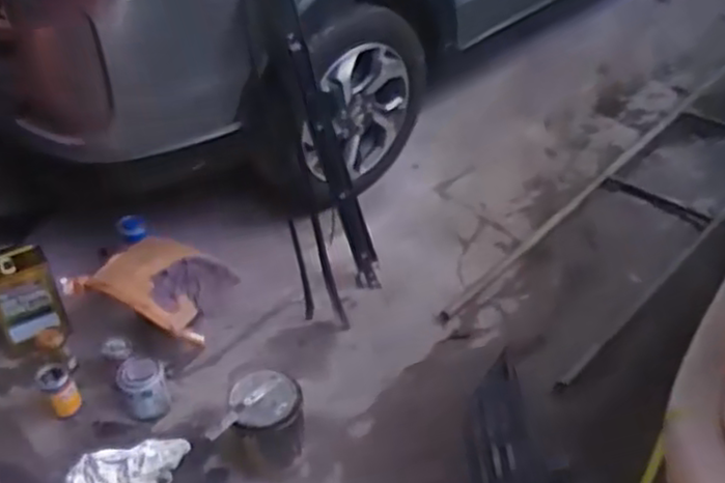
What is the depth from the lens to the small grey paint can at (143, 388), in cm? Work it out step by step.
Edges: (141, 356), (141, 420)
Actual span across the line of sight ≈ 15.0 cm
Span in pixels = 420 - 356 = 64 px
Focal length ≈ 720 px
Distance from the camera = focal length × actual span / span in pixels = 720 × 15.0 / 64 = 168.8 cm
